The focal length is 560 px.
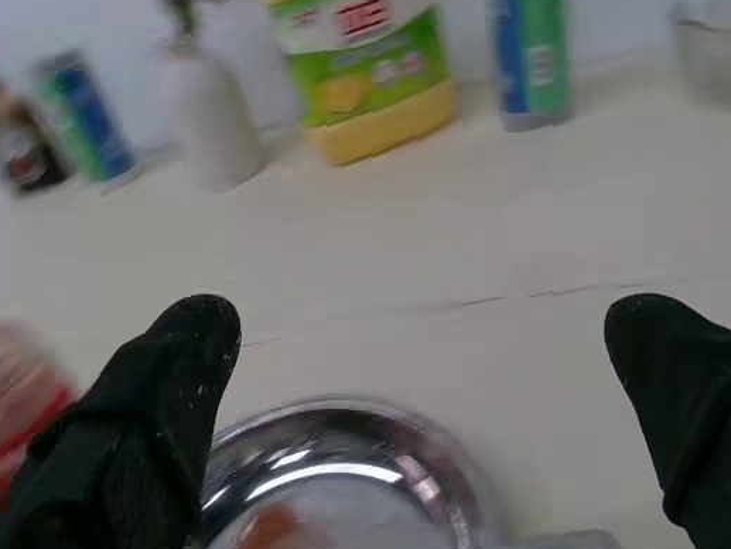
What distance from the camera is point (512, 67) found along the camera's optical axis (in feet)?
1.49

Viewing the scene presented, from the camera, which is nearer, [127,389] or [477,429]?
[127,389]

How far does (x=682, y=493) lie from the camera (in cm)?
7.8

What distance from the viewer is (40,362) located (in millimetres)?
229

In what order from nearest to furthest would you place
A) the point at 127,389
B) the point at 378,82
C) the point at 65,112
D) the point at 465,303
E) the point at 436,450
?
the point at 127,389 < the point at 436,450 < the point at 465,303 < the point at 378,82 < the point at 65,112

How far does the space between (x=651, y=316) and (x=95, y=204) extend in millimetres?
622

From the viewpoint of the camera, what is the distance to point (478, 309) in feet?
1.00

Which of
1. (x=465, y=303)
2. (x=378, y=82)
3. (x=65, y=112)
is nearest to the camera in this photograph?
(x=465, y=303)

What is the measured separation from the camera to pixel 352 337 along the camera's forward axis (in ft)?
1.02

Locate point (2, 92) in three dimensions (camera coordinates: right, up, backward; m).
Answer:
(-0.419, 0.210, -0.640)

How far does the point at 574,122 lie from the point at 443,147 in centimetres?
11.1

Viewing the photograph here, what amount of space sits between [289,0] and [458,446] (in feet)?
1.18

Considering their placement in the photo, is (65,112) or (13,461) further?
(65,112)

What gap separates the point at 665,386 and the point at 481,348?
19.7 centimetres

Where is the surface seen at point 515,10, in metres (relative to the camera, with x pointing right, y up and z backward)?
(0.115, 0.202, -0.427)

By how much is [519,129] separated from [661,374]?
431mm

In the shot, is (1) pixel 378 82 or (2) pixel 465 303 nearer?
(2) pixel 465 303

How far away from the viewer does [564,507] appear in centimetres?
19.6

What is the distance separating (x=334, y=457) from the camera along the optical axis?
9.24 inches

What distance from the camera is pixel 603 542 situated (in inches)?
6.96

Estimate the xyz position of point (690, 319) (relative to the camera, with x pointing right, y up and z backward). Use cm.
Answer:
(4.9, -0.7, -8.3)

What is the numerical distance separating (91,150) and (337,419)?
19.91 inches

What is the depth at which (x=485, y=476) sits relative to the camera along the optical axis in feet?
0.71
